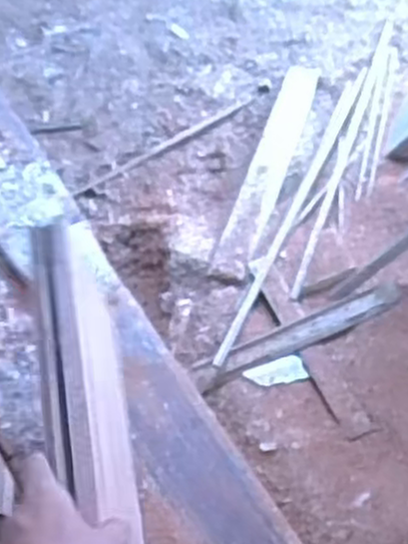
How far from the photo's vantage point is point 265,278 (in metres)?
1.452

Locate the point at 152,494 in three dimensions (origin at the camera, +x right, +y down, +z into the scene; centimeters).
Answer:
(-5.0, 21.2, 75.1)

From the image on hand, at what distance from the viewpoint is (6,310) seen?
2.807ft

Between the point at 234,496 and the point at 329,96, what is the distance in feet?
4.262

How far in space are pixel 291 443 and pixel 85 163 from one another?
33.45 inches

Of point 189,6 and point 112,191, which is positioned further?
point 189,6

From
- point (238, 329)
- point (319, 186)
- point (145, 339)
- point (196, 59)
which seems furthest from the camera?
point (196, 59)

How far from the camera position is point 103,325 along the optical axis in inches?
31.30

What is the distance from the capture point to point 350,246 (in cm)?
153.6

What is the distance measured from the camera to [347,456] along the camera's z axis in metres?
1.201

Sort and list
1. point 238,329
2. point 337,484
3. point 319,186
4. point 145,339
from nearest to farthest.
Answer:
point 145,339
point 337,484
point 238,329
point 319,186

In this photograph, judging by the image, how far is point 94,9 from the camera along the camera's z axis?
205.6 centimetres

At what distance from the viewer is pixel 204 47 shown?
199.9 centimetres

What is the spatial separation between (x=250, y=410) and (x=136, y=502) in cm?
59.0

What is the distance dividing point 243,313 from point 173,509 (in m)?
0.687

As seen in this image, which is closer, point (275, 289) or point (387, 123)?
point (275, 289)

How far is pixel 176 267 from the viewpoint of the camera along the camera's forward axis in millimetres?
1537

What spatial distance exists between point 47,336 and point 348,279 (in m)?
0.899

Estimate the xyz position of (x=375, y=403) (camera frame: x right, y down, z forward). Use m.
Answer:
(0.272, 0.208, 1.239)

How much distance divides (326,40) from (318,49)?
3.7cm

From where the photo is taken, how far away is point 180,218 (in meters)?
1.647

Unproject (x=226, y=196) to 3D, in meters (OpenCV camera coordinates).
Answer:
(0.049, -0.157, 1.683)
